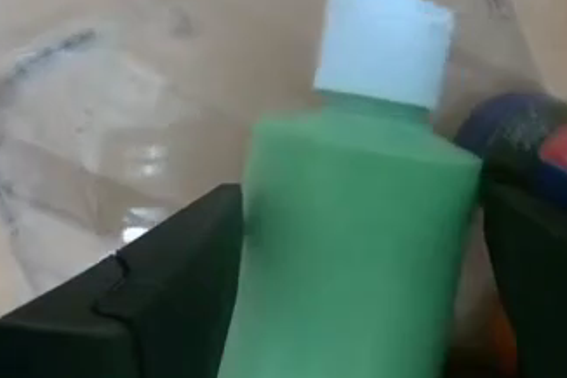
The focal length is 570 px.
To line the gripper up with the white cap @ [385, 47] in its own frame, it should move 2 mm to the right and 27 mm up.
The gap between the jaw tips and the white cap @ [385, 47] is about 32 mm.
